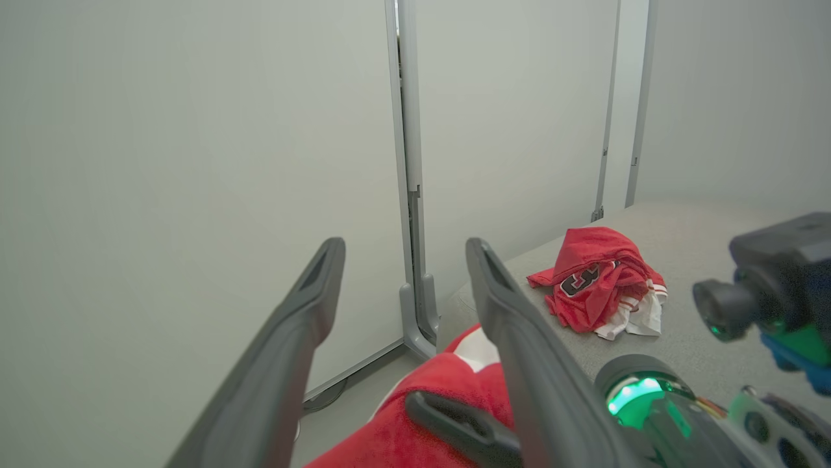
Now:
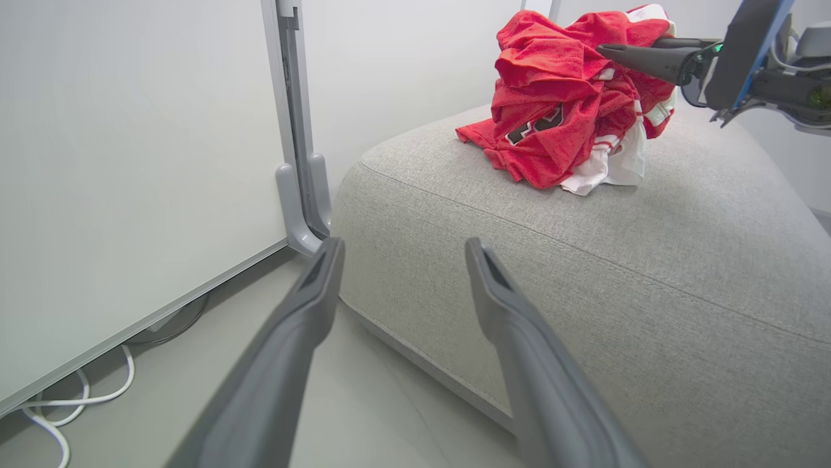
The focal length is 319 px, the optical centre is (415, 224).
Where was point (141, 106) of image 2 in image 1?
hidden
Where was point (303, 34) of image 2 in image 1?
[423, 199]
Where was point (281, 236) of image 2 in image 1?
[399, 336]
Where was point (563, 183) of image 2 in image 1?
[597, 330]
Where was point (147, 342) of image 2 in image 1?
[308, 408]
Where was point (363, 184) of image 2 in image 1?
[460, 313]
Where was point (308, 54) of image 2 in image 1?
[426, 209]
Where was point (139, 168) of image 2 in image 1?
hidden
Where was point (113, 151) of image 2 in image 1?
hidden
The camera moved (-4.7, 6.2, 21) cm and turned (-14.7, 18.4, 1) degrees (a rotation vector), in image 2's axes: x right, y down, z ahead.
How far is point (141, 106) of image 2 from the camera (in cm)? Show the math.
Same point in image 1: hidden, so can't triangulate
Estimated depth ~ 40.1 cm
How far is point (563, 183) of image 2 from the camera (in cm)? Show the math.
Same point in image 1: (597, 330)
Lens distortion: small
Without the rotation = (597, 330) rotated by (14.7, -18.4, -1) degrees = (474, 235)
Disparity in x = 474 - 563 = -89 px
Pixels from centre = 474 - 415 = 59 px
Depth = (focal length * move right - pixels from centre * move ahead) / disparity = (319 * (-4.7) - 59 * 21) / (-89) = (-1499.3 - 1239) / (-89) = -2738.3 / (-89) = 30.8 cm
